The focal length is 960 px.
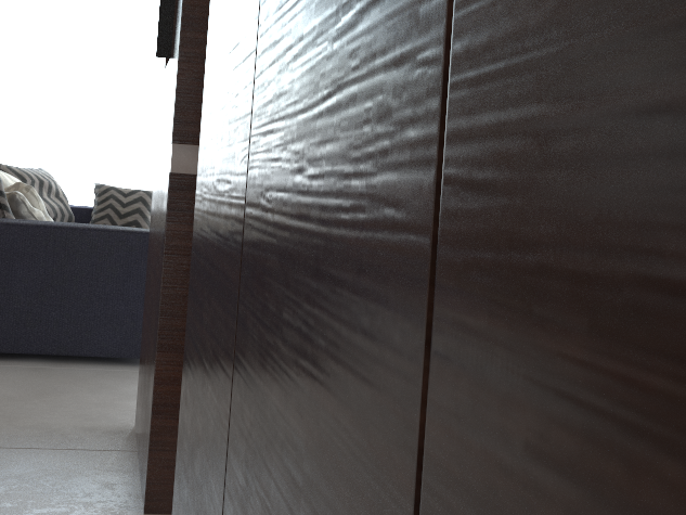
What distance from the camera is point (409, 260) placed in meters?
0.38

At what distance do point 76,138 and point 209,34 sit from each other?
18.4 ft

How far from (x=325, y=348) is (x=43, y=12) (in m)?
6.57

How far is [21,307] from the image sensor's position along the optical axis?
343cm

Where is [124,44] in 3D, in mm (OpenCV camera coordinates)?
(-1555, -1506, 6620)

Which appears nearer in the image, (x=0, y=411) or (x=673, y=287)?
(x=673, y=287)

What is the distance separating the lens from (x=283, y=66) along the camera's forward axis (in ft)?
2.26

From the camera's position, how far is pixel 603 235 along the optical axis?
236mm

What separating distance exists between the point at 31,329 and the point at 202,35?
1862mm

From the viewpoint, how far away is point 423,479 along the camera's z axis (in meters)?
0.35

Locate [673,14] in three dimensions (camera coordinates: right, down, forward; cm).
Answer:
(7, -5, 21)

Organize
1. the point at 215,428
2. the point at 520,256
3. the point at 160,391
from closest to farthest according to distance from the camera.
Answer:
the point at 520,256 → the point at 215,428 → the point at 160,391

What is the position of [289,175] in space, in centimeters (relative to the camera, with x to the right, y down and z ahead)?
(-4, -6, 64)

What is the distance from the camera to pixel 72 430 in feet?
8.46

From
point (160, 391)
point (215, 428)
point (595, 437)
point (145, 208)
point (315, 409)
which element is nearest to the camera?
point (595, 437)

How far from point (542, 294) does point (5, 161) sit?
674cm

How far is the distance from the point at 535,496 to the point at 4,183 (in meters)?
4.70

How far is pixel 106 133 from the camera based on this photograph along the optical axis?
6689 millimetres

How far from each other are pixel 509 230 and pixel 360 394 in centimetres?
17

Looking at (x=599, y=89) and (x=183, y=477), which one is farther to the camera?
(x=183, y=477)

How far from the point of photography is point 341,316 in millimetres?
480

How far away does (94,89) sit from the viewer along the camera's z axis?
21.9 ft
